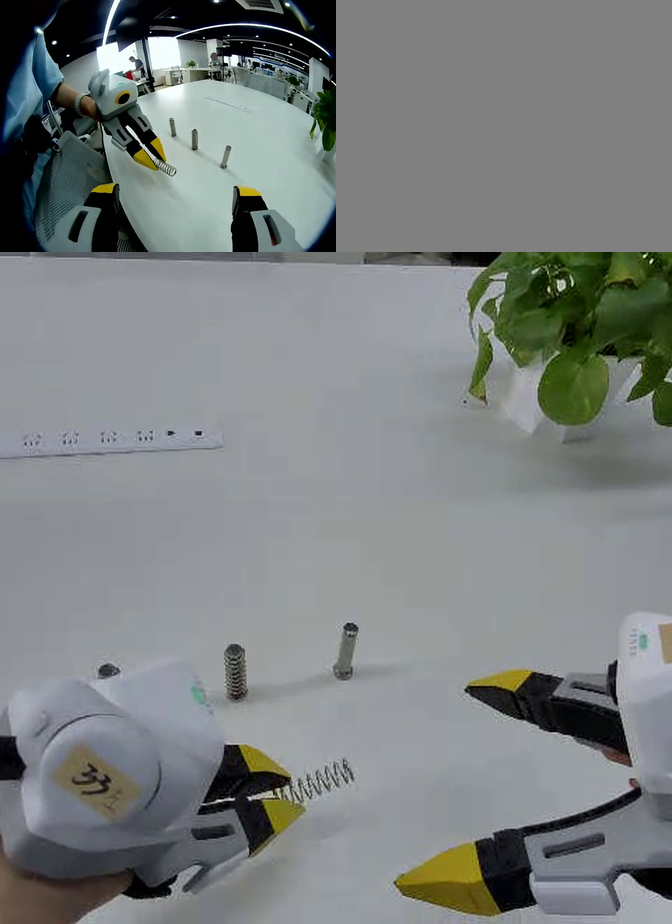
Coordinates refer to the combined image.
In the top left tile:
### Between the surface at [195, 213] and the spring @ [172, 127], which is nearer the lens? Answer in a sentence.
The surface at [195, 213] sits closer.

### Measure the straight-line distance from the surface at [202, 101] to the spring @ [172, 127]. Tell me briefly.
About 32.7 centimetres, straight-line.

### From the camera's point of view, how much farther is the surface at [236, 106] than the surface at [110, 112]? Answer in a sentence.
Depth difference is 31.9 centimetres.

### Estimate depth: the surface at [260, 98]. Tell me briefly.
Approximately 57.0 centimetres.

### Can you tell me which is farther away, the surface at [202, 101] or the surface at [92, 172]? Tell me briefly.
The surface at [202, 101], by depth.

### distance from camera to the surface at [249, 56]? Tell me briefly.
About 188.9 centimetres.

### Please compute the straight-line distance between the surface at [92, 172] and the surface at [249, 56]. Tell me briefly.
Around 356.0 centimetres, point to point.

